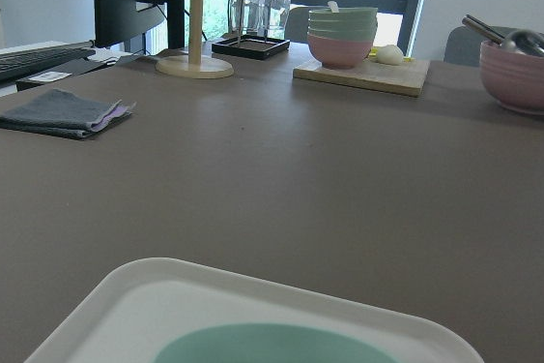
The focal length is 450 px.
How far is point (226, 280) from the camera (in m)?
0.283
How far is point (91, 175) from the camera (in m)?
0.423
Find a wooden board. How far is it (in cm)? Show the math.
Location: (405, 78)
Edge pixels: (297, 66), (424, 79)
Size in the image = √((424 - 297)² + (79 - 66)²) = 128 px
Actual size ≈ 24.1 cm
Depth = focal length · actual size / size in the image = 450 · 24.1 / 128 = 84.7 cm
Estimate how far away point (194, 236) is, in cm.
34.2
